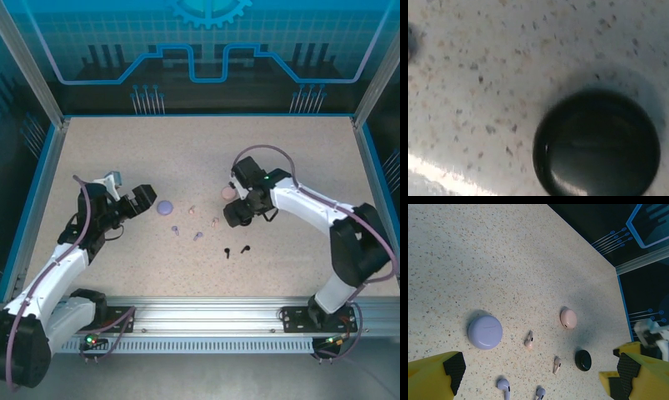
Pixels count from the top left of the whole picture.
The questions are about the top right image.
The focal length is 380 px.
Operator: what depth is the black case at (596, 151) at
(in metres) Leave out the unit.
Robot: 0.135
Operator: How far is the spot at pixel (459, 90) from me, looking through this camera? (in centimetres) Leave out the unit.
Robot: 15.8
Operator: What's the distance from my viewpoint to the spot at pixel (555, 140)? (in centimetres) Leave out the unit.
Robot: 13.7
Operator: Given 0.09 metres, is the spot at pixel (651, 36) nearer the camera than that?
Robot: No
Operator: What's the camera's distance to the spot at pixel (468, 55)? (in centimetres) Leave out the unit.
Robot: 15.5
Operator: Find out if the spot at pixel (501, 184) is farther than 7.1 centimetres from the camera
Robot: Yes
